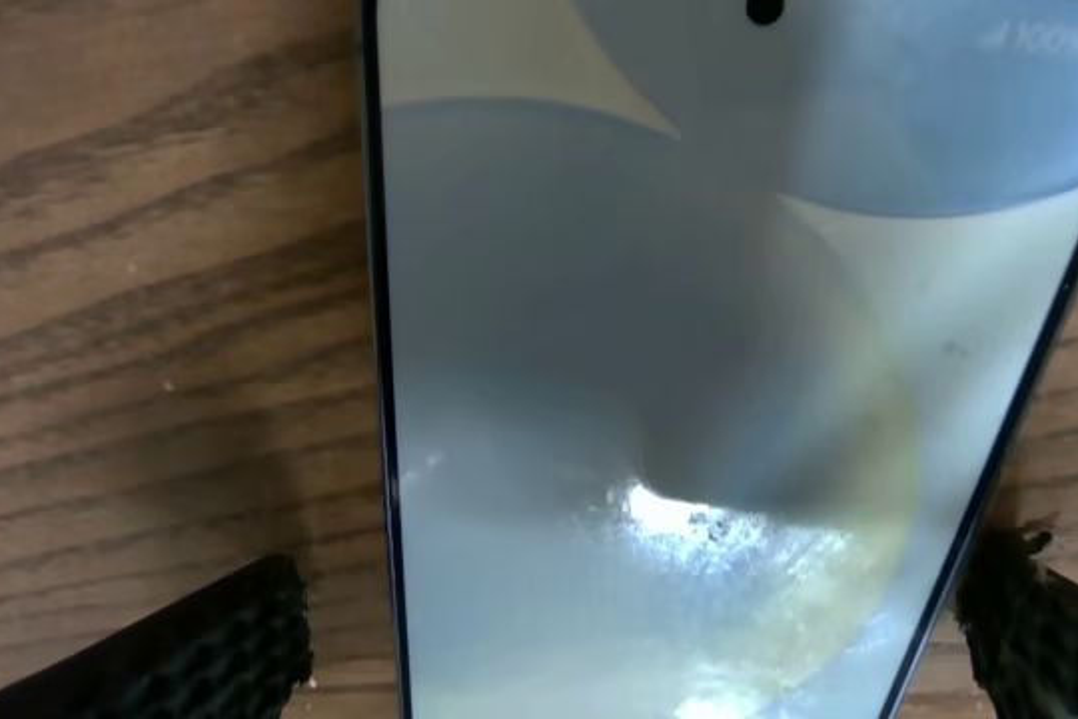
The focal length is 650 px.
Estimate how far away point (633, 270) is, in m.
0.07
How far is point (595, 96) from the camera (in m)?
0.06
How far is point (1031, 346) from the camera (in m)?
0.07
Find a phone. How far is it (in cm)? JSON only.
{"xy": [739, 208], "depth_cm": 6.6}
